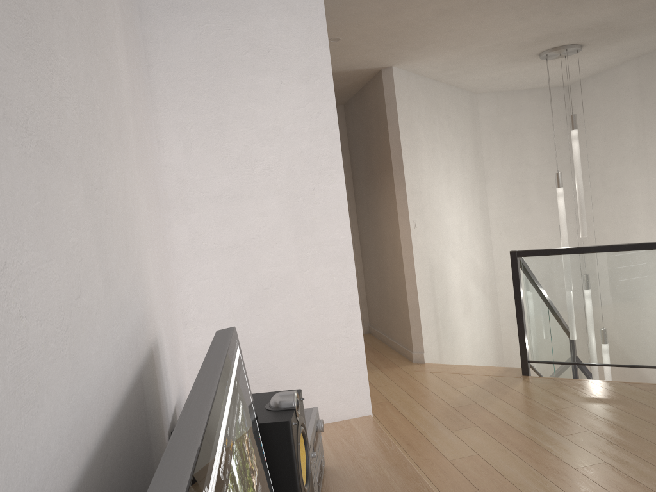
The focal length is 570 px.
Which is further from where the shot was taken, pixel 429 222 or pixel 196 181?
pixel 429 222

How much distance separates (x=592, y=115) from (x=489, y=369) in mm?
3710

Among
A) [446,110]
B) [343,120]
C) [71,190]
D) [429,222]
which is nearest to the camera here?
[71,190]

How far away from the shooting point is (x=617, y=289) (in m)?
4.10

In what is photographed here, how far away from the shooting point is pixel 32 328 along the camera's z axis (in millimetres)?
421

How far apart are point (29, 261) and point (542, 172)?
7.37 metres

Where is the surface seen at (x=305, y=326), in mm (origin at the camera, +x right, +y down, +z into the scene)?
(-78, 275, 1941)

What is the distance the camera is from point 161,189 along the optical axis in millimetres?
1727

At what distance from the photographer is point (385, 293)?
592 cm

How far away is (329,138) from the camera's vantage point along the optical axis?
194 centimetres

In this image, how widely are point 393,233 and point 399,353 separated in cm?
122

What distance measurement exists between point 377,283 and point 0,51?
5.81 m

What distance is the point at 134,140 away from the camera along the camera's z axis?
1.21 m

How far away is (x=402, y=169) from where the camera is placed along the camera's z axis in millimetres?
5113

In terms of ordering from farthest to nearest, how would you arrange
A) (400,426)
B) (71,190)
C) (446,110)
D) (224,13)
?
(446,110) > (400,426) > (224,13) > (71,190)

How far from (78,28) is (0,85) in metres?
0.38

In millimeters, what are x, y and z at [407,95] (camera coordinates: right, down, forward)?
(741, -1396, 5280)

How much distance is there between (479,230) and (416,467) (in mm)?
3987

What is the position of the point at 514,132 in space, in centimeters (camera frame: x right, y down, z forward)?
(231, -141, 704)

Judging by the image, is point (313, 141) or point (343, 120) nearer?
point (313, 141)

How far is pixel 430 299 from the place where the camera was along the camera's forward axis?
5390mm

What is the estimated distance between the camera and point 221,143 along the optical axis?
1.87 metres

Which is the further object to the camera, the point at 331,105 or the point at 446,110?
the point at 446,110
